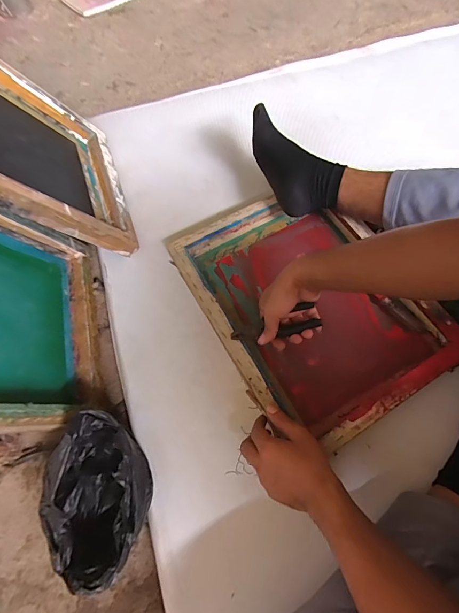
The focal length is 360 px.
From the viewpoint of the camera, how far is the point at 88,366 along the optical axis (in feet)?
2.091

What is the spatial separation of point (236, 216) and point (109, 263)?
0.859 ft

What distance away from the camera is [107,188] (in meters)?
0.754

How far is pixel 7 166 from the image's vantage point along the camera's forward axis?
60.3cm

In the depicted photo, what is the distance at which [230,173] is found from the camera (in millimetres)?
810

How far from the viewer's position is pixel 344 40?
99.9cm

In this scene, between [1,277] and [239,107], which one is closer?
[1,277]

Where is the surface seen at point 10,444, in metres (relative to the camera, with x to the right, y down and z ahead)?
(-0.330, 0.208, 0.598)

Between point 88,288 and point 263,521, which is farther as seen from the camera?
point 88,288

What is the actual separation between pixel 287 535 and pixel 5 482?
43.9cm

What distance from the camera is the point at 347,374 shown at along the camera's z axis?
59.0 cm

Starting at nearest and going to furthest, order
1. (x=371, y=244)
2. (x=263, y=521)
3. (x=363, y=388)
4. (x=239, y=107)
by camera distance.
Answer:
(x=371, y=244)
(x=263, y=521)
(x=363, y=388)
(x=239, y=107)

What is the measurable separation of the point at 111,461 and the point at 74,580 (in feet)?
0.507

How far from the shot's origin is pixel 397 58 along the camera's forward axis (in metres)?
0.915

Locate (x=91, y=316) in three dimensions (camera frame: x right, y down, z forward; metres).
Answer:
(-0.245, 0.015, 0.678)

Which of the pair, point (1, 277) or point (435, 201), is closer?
point (435, 201)

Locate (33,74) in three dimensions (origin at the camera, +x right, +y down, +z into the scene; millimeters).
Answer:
(-514, -621, 985)

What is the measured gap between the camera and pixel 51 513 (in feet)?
1.638

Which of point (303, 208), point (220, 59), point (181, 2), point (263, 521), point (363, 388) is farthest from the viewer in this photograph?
point (181, 2)

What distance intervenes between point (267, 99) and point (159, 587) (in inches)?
38.66

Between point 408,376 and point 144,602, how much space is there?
492 millimetres

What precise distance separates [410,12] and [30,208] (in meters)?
1.209

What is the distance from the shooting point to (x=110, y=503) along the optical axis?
0.562 meters
